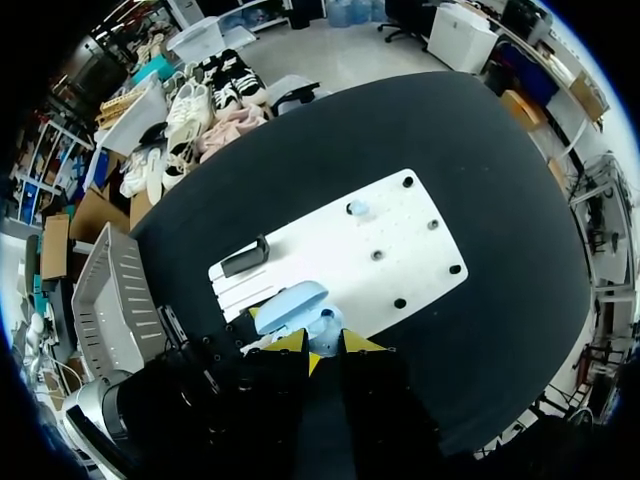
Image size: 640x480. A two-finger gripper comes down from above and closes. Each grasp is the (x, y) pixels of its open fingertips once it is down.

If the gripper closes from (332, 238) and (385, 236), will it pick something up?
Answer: No

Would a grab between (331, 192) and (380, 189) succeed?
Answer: No

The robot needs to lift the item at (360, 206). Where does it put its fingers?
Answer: [[340, 211], [374, 217]]

